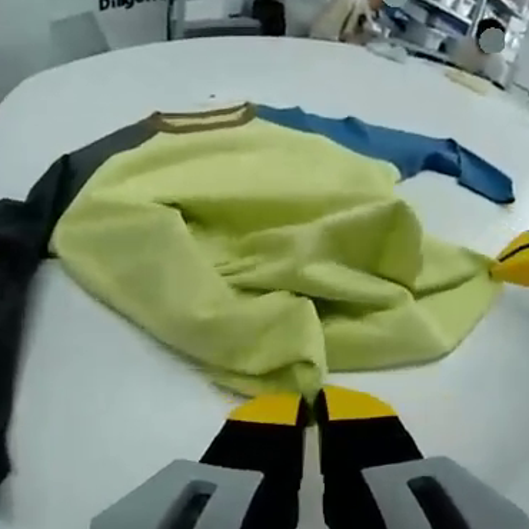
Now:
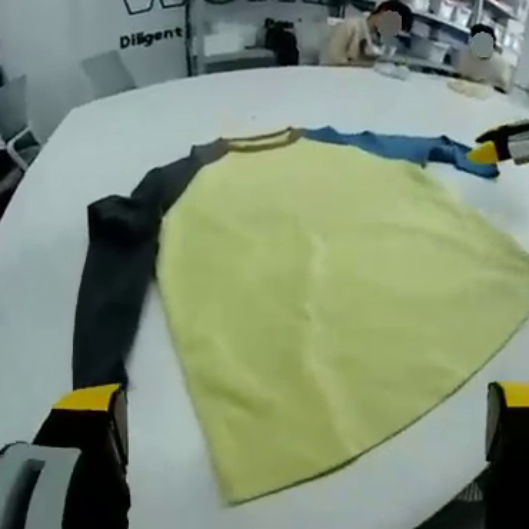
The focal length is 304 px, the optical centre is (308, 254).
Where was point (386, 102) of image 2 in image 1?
[379, 86]
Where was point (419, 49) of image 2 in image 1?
[415, 33]
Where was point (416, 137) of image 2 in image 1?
[414, 134]
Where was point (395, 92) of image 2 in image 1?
[388, 75]
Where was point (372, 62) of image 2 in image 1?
[367, 39]
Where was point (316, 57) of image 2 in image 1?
[306, 31]
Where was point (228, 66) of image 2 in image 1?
[206, 33]
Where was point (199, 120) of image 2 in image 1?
[143, 96]
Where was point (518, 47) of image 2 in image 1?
[517, 45]
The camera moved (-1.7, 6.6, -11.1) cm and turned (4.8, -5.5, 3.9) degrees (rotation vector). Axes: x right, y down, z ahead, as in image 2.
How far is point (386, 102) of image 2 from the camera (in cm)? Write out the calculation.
In image 1: (379, 86)
Lens distortion: too large to triangulate
Depth by eye ≈ 69.3 cm
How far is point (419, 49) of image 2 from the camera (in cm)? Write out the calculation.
In image 1: (415, 33)
Lens distortion: too large to triangulate
Depth by eye ≈ 270.5 cm
